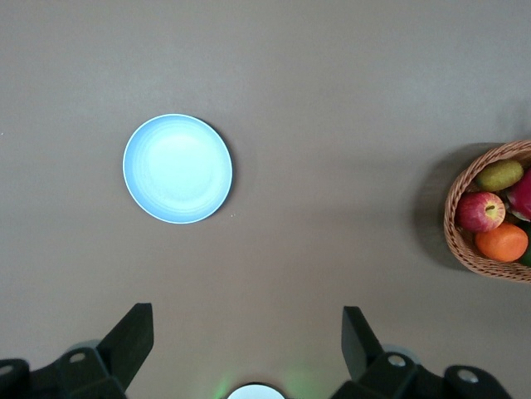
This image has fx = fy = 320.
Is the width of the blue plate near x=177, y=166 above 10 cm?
yes
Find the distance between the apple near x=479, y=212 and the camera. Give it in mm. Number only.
529
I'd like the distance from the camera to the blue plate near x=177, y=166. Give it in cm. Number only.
60.3
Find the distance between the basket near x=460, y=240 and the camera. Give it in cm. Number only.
57.2
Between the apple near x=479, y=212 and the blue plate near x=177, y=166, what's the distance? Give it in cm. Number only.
53.2
